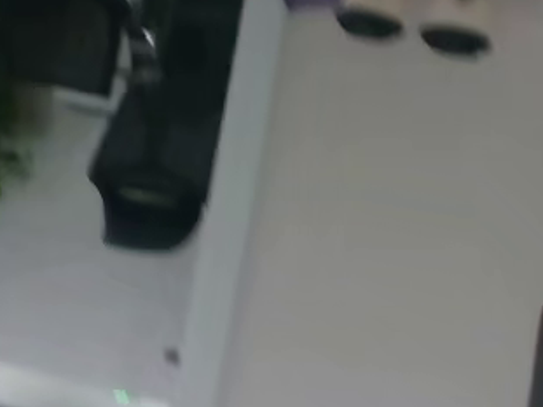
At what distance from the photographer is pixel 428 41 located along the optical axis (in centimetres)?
146.1

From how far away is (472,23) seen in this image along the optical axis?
1390 millimetres

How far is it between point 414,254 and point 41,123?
4.12 meters

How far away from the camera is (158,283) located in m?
5.18

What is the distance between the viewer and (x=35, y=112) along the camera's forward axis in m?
5.42

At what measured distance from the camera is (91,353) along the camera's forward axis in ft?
17.42

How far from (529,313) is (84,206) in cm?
404.2

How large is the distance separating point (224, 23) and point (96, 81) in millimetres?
526

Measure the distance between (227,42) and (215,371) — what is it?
1.98 m

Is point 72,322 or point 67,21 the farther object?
point 72,322

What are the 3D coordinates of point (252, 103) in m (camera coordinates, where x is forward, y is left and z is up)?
(1.635, 0.029, 0.153)

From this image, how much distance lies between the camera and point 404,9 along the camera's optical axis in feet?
4.69

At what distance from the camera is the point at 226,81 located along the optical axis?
3.51m

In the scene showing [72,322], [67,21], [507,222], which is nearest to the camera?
[507,222]

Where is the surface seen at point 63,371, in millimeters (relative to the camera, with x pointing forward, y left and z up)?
(5371, 1030, -829)

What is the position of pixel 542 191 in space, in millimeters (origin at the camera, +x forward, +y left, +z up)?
(1489, -374, 18)

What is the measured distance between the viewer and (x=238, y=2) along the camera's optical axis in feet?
11.42

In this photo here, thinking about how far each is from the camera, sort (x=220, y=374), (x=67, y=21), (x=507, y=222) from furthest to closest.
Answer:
(x=67, y=21), (x=220, y=374), (x=507, y=222)

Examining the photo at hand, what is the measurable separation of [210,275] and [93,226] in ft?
12.19

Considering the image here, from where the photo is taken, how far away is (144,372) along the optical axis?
5.21 m

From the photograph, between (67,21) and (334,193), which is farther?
(67,21)

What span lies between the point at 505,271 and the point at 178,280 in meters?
3.74

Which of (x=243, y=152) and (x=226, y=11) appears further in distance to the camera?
(x=226, y=11)
